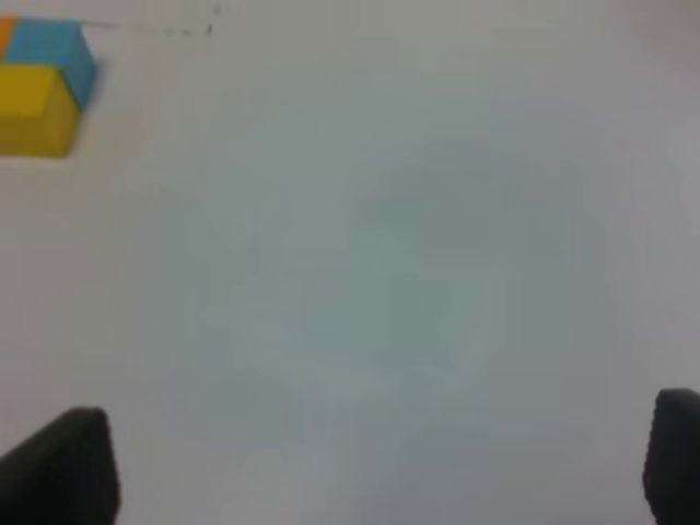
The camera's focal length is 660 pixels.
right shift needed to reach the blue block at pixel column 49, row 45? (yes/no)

No.

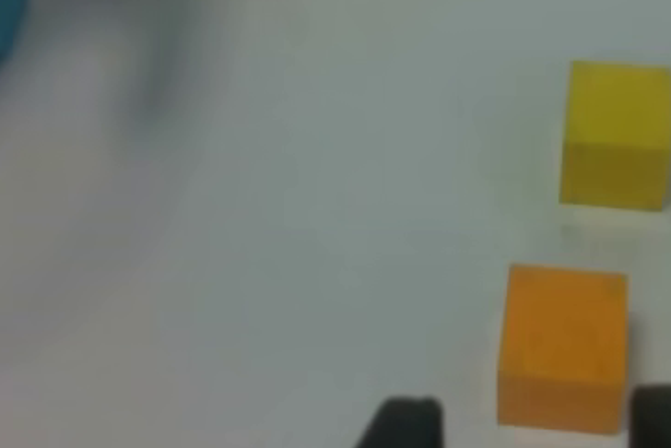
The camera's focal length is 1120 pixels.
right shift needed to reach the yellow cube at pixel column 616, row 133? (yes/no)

Yes.

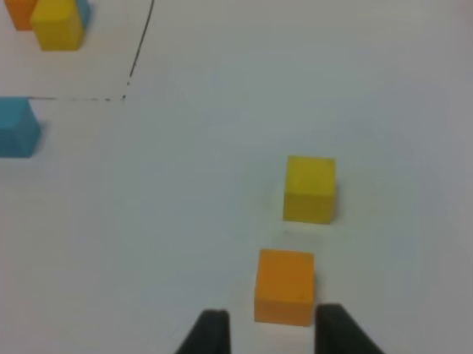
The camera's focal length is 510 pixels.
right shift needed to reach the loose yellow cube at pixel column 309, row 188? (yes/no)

Yes.

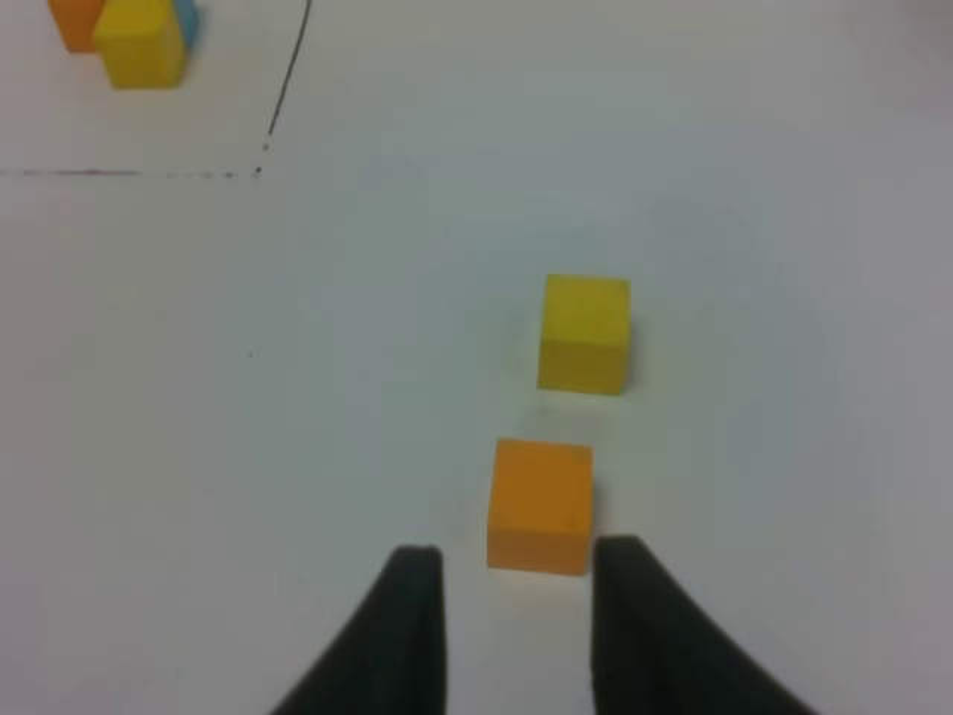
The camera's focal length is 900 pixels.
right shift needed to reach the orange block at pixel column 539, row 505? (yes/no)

Yes.

